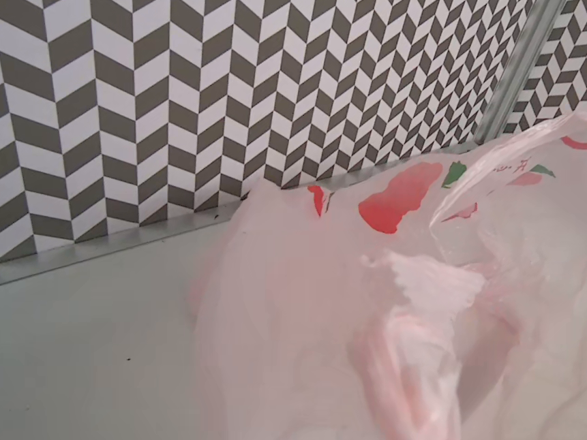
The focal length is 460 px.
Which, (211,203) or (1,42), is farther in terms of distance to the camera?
(211,203)

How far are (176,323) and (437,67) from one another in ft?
1.376

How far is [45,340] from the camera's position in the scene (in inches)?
14.16

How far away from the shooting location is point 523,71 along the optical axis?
661mm

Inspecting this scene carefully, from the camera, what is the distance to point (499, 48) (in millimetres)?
620

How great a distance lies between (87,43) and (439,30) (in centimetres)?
37.1

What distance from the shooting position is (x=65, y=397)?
334 mm

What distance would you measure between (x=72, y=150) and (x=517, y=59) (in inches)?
23.76

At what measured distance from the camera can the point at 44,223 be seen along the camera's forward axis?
1.349 ft

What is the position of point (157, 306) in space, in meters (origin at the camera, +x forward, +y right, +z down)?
(0.391, -0.098, 0.063)

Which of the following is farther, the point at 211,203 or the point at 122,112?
the point at 211,203

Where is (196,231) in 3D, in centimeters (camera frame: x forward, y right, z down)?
(45.2, -8.1, 1.1)

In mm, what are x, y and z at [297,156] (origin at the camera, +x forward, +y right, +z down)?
(519, 11, -65)

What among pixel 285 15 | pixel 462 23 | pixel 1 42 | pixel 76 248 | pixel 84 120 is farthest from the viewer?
pixel 462 23

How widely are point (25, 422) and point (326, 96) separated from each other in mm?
346

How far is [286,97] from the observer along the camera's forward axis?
461 millimetres

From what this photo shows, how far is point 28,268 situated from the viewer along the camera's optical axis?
41.2 cm

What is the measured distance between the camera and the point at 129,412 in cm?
33.3

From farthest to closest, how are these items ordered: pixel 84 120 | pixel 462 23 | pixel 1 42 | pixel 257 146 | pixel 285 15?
pixel 462 23 > pixel 257 146 > pixel 285 15 > pixel 84 120 > pixel 1 42

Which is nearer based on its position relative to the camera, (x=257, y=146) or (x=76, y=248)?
(x=76, y=248)

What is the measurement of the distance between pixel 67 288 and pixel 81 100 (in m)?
0.129

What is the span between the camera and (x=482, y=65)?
24.62 inches

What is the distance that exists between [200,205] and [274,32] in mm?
174
